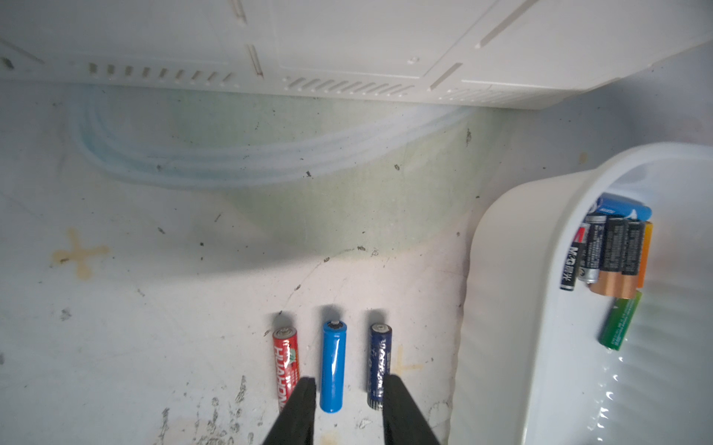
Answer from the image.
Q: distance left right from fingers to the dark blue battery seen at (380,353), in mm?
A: Right by 18 mm.
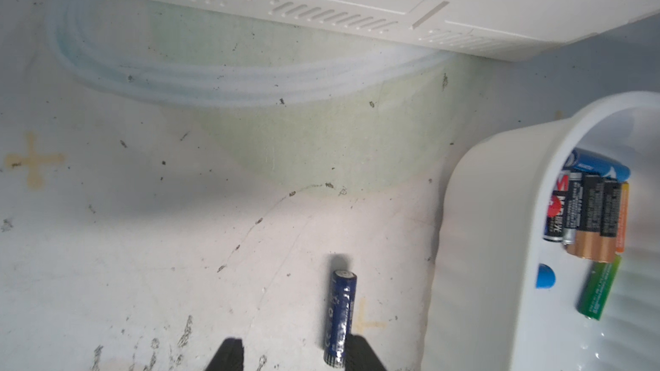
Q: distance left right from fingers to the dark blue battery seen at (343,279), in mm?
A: Right by 26 mm.
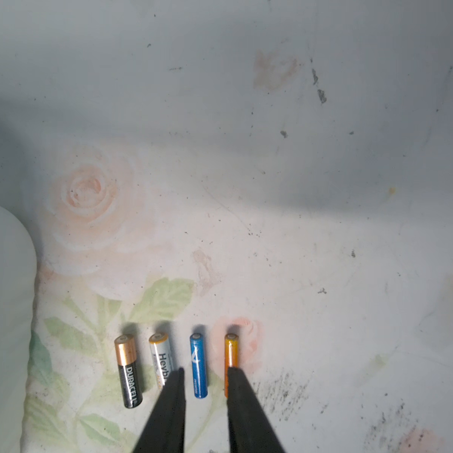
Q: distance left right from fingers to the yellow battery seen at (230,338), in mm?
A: Right by 23 mm.
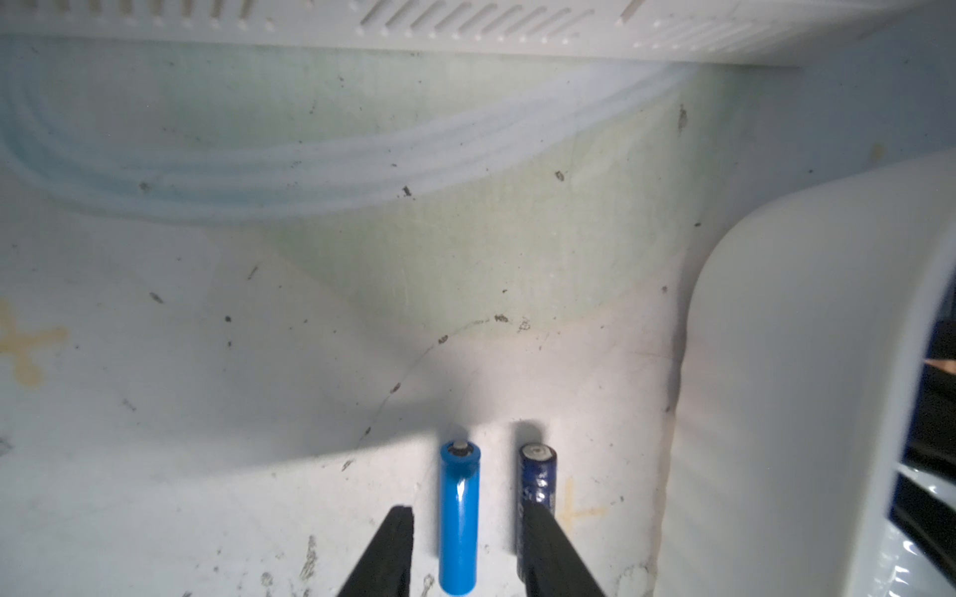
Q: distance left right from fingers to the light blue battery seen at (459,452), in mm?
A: Left by 3 mm.
